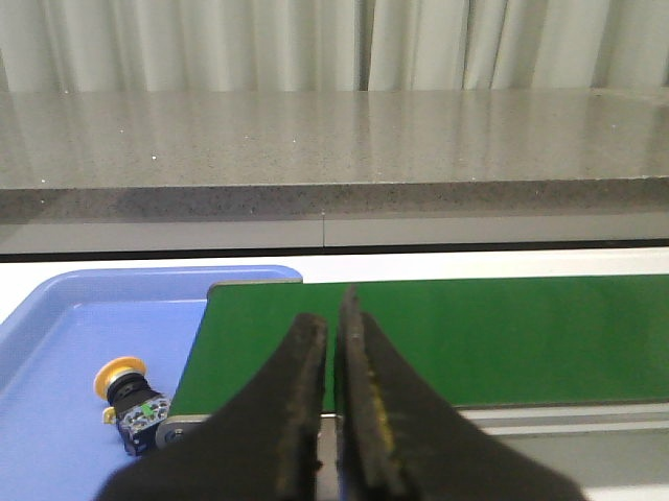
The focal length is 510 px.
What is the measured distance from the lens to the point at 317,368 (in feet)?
0.311

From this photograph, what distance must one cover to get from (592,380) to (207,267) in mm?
367

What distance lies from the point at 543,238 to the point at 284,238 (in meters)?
0.316

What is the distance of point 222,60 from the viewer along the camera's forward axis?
43.19 inches

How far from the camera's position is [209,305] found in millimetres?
409

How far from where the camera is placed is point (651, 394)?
1.025 feet

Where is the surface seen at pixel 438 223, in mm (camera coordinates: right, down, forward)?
(124, -4, 617)

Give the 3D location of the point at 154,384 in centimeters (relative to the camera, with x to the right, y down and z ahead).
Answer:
(-14.8, 12.9, 42.2)

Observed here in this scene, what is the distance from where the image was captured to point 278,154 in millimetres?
701

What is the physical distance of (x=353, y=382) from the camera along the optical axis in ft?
0.288

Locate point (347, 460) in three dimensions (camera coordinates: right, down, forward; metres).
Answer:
(0.002, 0.040, 0.087)

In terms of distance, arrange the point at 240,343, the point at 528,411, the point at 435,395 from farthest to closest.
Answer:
the point at 240,343 > the point at 528,411 > the point at 435,395

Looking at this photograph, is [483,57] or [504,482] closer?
[504,482]

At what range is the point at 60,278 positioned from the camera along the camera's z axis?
0.520 m

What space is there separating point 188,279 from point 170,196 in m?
0.116

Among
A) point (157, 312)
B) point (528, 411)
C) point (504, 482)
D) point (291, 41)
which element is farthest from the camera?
point (291, 41)

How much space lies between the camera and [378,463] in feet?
0.222

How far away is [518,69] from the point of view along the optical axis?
114.0 cm

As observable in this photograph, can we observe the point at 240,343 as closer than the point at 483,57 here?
Yes

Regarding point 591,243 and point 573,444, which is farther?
point 591,243

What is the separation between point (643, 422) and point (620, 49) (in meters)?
1.063

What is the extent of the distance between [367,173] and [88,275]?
327 mm

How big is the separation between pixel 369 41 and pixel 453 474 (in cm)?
113.8
